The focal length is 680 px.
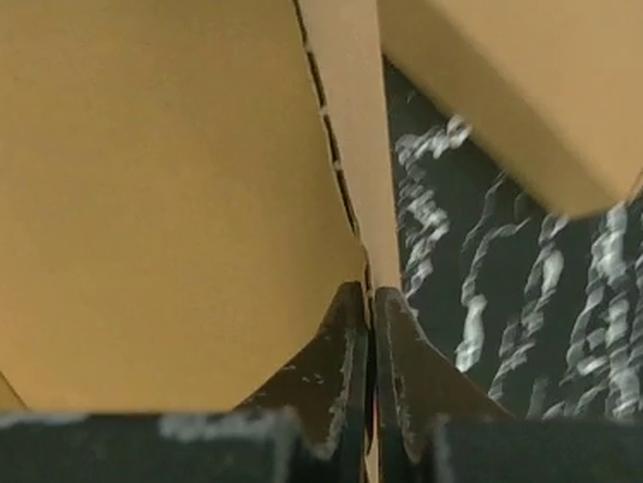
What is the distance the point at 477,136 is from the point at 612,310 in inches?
6.93

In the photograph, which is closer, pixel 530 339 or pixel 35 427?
pixel 35 427

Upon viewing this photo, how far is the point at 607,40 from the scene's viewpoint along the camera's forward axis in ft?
1.430

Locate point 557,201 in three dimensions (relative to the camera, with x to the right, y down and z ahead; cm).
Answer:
(17.0, -2.8, 47.1)

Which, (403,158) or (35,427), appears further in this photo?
(403,158)

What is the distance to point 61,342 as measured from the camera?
252 mm

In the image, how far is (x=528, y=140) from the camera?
0.435 meters

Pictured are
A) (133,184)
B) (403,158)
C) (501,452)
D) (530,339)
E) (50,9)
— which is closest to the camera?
(501,452)

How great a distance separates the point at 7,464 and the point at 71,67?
0.182 metres

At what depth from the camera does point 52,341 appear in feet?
0.829

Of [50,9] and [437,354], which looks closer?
[437,354]

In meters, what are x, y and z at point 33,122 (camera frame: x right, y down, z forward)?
(-0.086, -0.036, 0.208)

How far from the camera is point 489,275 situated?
1.527 feet

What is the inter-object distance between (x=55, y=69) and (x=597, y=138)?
34.6 cm

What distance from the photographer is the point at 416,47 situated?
1.390ft

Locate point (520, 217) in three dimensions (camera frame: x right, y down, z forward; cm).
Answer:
(14.4, -1.8, 47.7)

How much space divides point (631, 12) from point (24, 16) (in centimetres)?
40.3

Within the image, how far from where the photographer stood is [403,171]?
44.4 cm

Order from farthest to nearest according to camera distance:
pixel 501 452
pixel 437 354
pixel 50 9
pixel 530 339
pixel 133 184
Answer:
pixel 530 339
pixel 133 184
pixel 50 9
pixel 437 354
pixel 501 452

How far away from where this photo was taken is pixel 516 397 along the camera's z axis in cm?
46.7

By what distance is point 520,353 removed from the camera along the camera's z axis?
0.470 meters

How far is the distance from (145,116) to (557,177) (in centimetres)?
32.9
